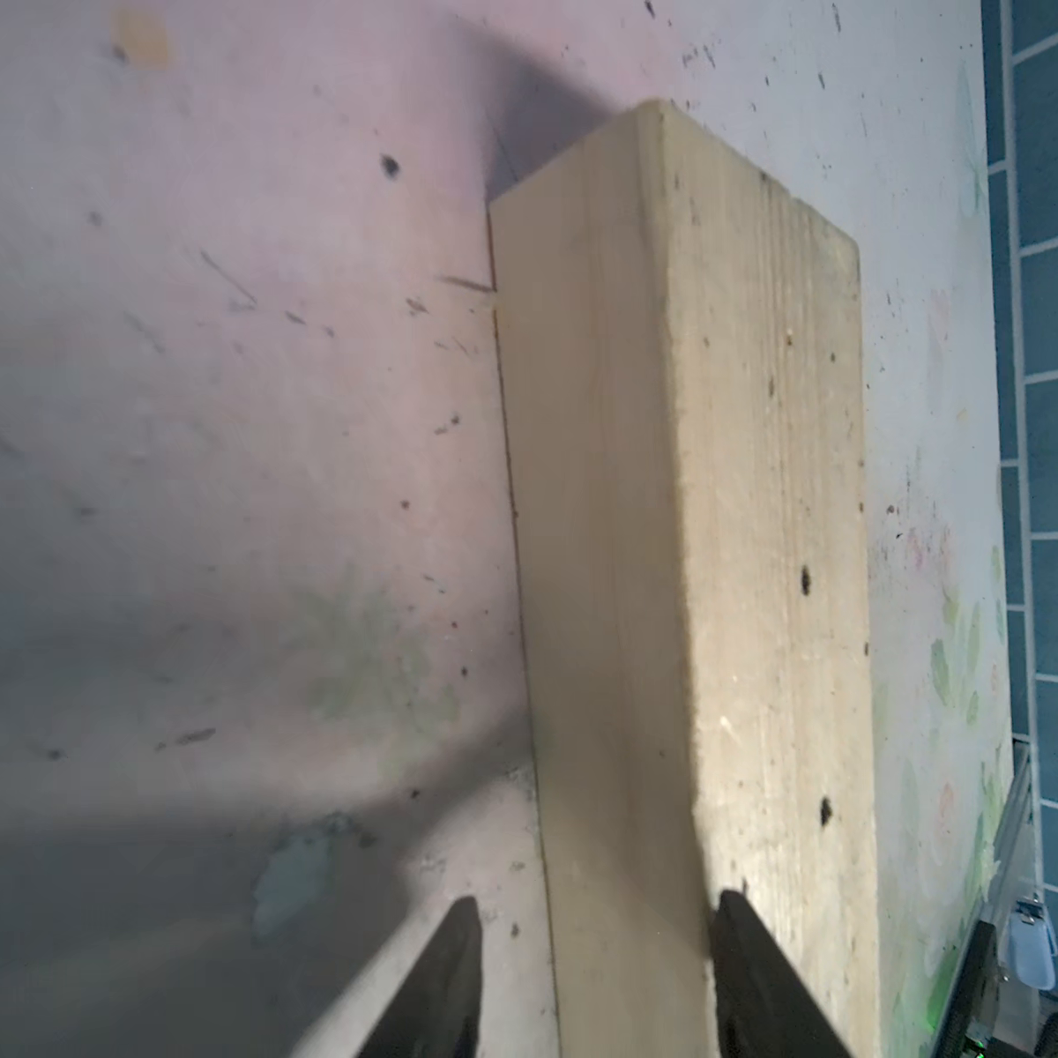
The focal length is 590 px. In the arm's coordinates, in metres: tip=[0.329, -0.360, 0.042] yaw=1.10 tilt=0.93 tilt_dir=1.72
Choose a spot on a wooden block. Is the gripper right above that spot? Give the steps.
Wooden block: at (679, 284)
Where the gripper would land: (498, 853)
Error right in the image ≈ 0.004 m
Error up in the image ≈ 0.091 m
Image right, in the arm's axes = (cos(yaw), sin(yaw)) = (cos(1.10), sin(1.10)) = (0.454, 0.891)
Image up, in the arm's axes = (-sin(yaw), cos(yaw)) = (-0.891, 0.454)
Move = error right × image right + error up × image up = 0.004 × (0.454, 0.891) + 0.091 × (-0.891, 0.454) = (-0.079, 0.045) m
Goal = tip + move = (0.329, -0.360) + (-0.079, 0.045) = (0.250, -0.315) m
Distance to move = √((-0.079)² + 0.045²) = 0.091 m
Lined up (within 0.02 m)? 0.091 ≥ 0.02, so no
